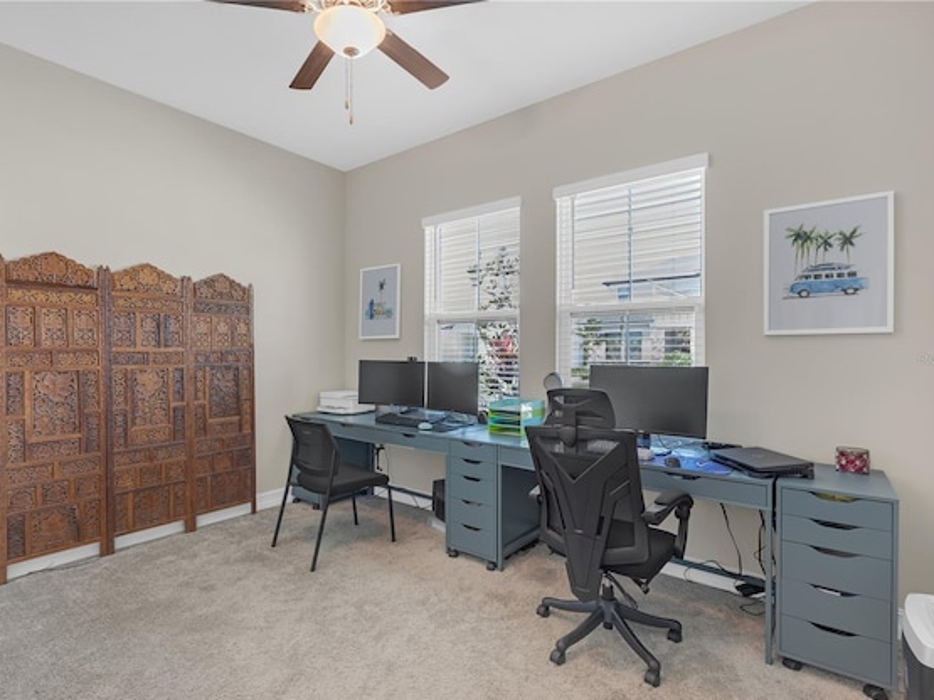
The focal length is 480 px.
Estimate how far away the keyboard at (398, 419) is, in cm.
367.6
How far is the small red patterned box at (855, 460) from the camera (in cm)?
224.0
